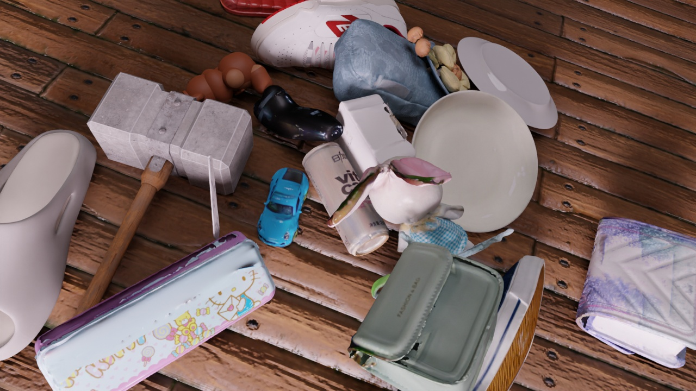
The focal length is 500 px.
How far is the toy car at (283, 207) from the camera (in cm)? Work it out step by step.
Edge pixels: (292, 168), (272, 246)
True span ≈ 9.7 cm
Span in pixels = √((292 - 272)² + (246 - 168)²) = 81 px
Distance from the camera = focal length · true span / span in pixels = 500 · 9.7 / 81 = 59.9 cm
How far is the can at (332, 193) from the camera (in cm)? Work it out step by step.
Edge pixels: (317, 146), (374, 251)
True span ≈ 14.3 cm
Span in pixels = √((374 - 317)² + (251 - 146)²) = 119 px
Distance from the camera = focal length · true span / span in pixels = 500 · 14.3 / 119 = 60.1 cm
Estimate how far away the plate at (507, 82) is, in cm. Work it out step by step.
Edge pixels: (457, 43), (557, 116)
True span ≈ 18.4 cm
Span in pixels = √((557 - 457)² + (116 - 43)²) = 124 px
Distance from the camera = focal length · true span / span in pixels = 500 · 18.4 / 124 = 74.2 cm
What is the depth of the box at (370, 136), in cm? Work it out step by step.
Edge pixels: (352, 99), (384, 161)
True span ≈ 8.8 cm
Span in pixels = √((384 - 352)² + (161 - 99)²) = 70 px
Distance from the camera = focal length · true span / span in pixels = 500 · 8.8 / 70 = 62.9 cm
